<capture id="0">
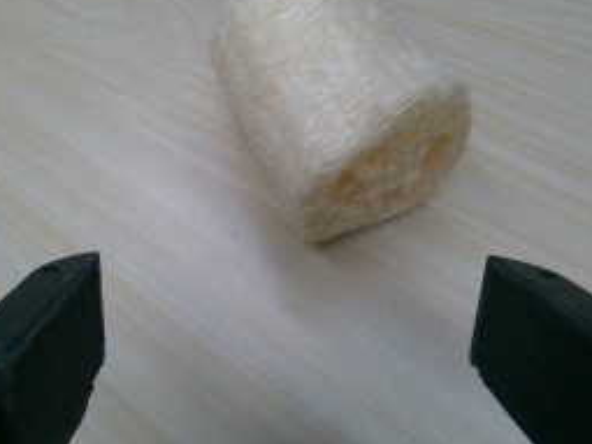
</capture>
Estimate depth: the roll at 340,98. Approx. 5.2 in
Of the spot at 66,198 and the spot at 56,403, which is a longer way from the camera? The spot at 66,198
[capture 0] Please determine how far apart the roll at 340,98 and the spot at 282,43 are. Approx. 1.2 in
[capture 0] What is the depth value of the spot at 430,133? Approx. 5.6 in
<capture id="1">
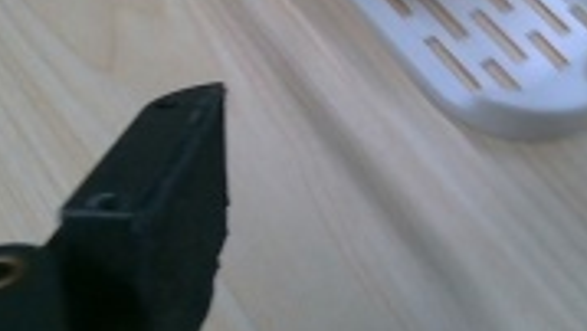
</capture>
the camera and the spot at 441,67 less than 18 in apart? Yep
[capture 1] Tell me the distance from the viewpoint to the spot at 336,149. Approx. 7.7 in
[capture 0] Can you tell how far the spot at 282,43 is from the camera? Approx. 5.8 in
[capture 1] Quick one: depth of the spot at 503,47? Approx. 8.1 in
